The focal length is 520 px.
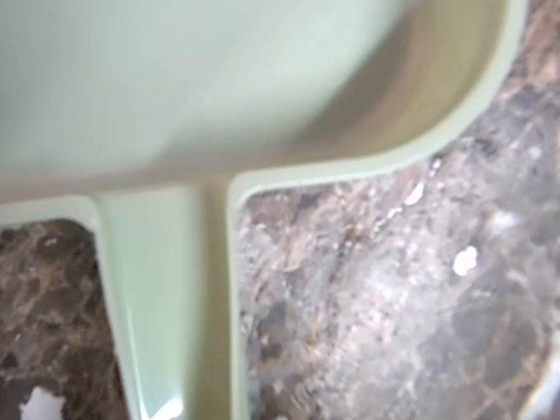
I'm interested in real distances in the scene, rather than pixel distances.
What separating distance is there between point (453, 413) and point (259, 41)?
81mm

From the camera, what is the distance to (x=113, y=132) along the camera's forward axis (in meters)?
0.099

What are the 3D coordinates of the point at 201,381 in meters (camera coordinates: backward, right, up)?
(-0.095, -0.015, -0.029)

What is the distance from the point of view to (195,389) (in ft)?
0.313

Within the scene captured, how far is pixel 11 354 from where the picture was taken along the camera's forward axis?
98 mm

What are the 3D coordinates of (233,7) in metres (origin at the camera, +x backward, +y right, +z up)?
(-0.102, -0.010, 0.038)

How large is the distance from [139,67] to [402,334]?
7.4 centimetres

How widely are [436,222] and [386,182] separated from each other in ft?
0.042

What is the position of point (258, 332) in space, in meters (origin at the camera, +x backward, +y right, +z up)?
(-0.107, -0.005, -0.023)

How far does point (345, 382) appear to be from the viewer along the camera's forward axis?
11.0cm

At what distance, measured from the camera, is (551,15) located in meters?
0.113

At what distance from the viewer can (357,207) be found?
0.109 m

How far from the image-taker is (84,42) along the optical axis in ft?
0.321

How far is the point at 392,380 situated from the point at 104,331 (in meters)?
0.060

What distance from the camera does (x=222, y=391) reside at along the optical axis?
0.097 meters

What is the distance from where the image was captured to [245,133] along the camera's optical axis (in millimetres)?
103

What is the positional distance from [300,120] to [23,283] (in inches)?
2.50

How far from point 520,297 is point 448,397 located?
24 mm
